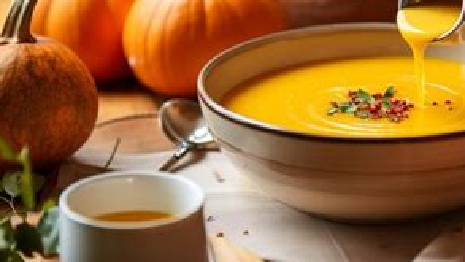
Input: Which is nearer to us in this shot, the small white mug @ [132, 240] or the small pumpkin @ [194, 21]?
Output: the small white mug
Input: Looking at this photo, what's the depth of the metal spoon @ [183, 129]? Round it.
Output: 1.4 metres
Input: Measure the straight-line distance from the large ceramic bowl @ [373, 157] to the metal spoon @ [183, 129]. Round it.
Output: 0.3 metres
